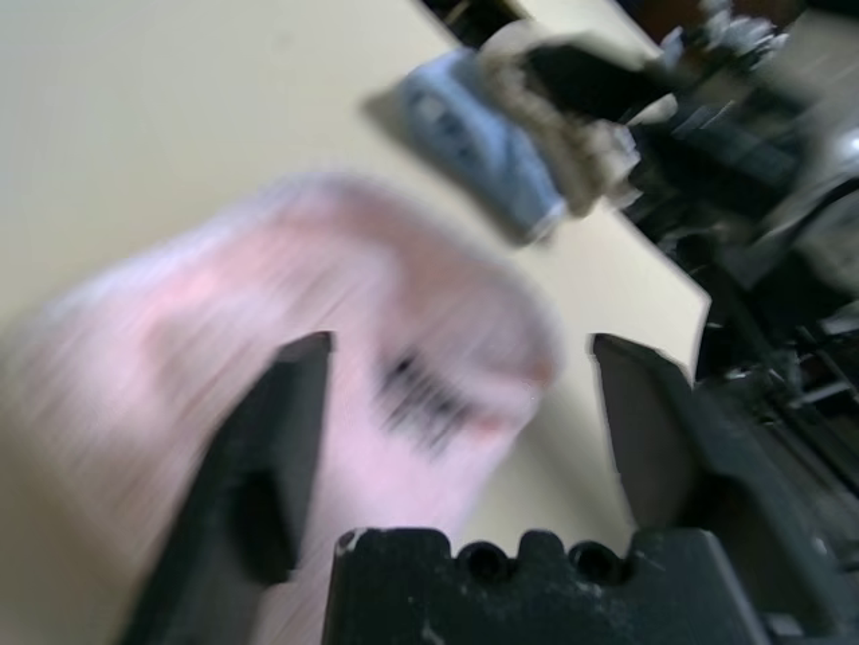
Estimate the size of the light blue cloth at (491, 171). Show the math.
Actual span: about 15.5 cm
Edges: (424, 65), (534, 237)
Span in pixels = sqrt((534 - 424)^2 + (237 - 65)^2) = 204 px
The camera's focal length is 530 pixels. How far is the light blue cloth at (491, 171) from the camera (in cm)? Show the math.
Depth = focal length * actual span / span in pixels = 530 * 15.5 / 204 = 40.3 cm
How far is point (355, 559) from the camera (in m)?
0.064
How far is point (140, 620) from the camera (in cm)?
6.1
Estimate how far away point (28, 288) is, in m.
0.186
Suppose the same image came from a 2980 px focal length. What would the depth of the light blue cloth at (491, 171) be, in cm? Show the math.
Depth = focal length * actual span / span in pixels = 2980 * 15.5 / 204 = 226.4 cm
